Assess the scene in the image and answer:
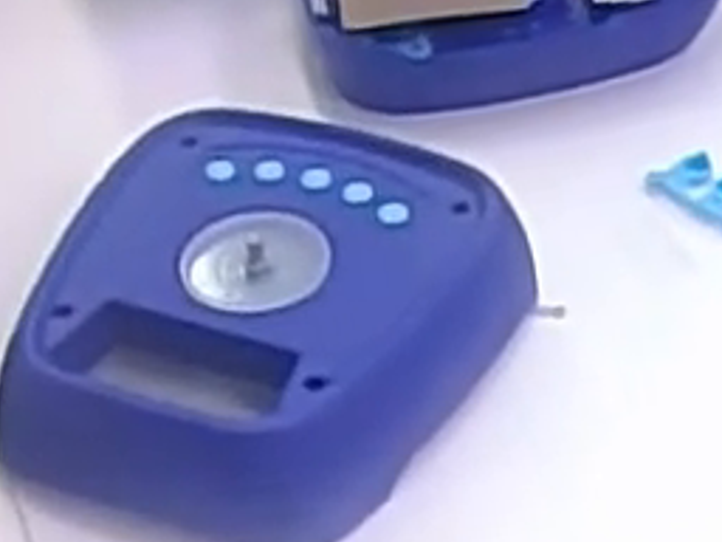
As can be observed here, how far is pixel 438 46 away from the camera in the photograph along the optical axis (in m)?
0.771

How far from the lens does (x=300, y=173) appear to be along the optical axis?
0.685 meters

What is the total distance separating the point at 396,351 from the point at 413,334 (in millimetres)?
10

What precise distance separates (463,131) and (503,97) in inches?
1.18

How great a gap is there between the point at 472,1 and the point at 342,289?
0.210 metres

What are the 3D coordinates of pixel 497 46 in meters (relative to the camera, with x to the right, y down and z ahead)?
(0.057, -0.093, 0.771)

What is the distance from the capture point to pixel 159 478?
0.617m

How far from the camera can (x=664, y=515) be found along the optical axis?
0.630 m

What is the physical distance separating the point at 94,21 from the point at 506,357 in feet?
1.110

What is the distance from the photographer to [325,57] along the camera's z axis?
0.777 meters

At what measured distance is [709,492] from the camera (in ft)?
2.076

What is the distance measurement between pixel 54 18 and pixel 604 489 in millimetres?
414

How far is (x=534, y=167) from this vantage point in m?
0.736

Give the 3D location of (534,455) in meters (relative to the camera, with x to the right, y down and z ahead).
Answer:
(0.059, 0.062, 0.643)

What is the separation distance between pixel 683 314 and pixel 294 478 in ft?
0.539

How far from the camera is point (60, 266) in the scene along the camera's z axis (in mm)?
654

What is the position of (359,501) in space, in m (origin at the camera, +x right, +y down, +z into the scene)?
(0.000, 0.073, 0.605)

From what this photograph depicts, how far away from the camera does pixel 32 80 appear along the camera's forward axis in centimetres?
93.8
